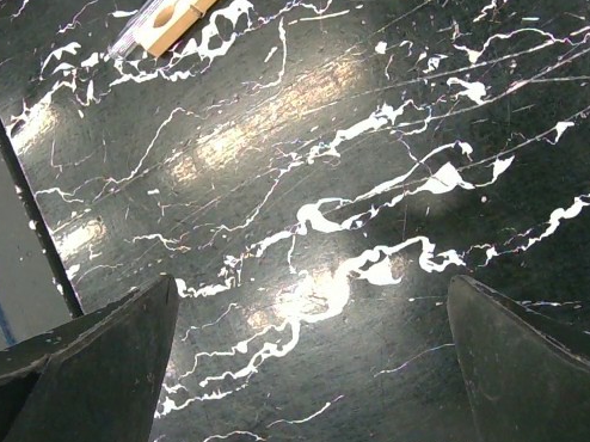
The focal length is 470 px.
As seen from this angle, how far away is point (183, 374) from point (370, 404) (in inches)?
4.81

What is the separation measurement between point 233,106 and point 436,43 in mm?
121

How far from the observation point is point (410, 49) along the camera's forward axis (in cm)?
24.9

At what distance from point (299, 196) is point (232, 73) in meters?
0.085

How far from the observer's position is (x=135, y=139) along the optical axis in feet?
1.011

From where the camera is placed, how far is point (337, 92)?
0.263 m

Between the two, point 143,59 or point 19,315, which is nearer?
point 143,59

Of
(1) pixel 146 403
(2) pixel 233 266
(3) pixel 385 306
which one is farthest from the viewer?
(2) pixel 233 266

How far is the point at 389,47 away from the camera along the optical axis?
252 millimetres

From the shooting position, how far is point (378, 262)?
0.259 m

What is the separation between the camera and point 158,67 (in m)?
0.300

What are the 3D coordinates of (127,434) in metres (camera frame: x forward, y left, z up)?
(0.110, 0.039, -0.050)

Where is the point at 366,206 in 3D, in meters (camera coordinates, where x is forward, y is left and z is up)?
(0.260, -0.040, 0.008)

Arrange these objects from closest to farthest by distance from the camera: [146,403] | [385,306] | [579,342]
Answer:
[579,342], [146,403], [385,306]

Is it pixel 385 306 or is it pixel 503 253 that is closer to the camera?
pixel 503 253

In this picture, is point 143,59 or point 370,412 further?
point 143,59

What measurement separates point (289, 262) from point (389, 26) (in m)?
0.143

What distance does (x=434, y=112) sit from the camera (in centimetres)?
24.6

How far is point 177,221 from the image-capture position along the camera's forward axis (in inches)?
11.83

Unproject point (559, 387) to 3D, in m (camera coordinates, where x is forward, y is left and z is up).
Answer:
(0.078, -0.046, -0.029)

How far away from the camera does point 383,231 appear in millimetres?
257

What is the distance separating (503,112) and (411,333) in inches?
4.99

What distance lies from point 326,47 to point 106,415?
223 mm
